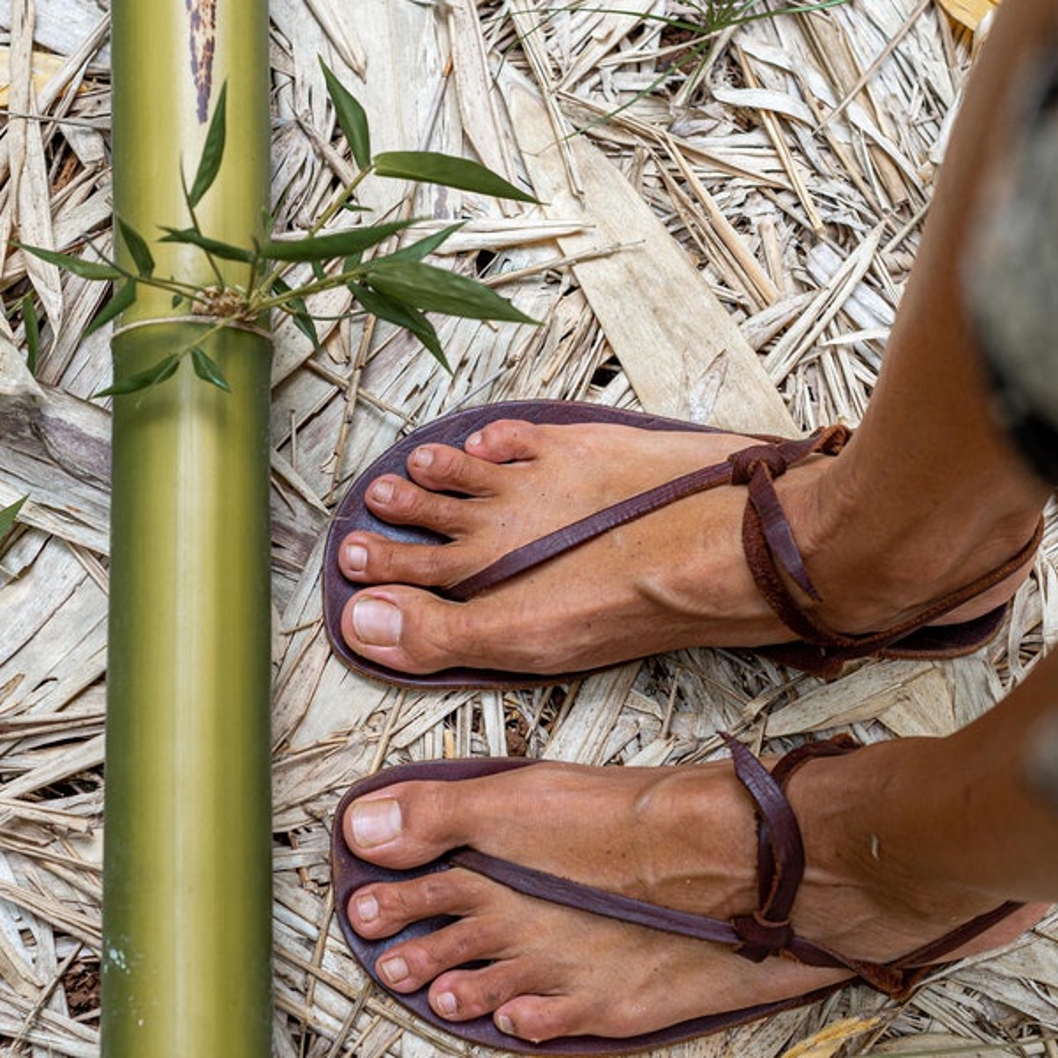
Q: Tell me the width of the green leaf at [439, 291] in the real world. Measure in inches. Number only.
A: 0.5
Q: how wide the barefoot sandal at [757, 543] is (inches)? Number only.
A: 4.1
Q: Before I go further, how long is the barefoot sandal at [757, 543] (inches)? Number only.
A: 10.4
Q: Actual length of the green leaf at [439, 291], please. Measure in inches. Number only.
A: 2.1
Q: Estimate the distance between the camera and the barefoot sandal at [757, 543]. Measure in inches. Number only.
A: 25.8
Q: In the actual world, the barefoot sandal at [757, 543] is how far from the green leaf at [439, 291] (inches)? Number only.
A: 6.6
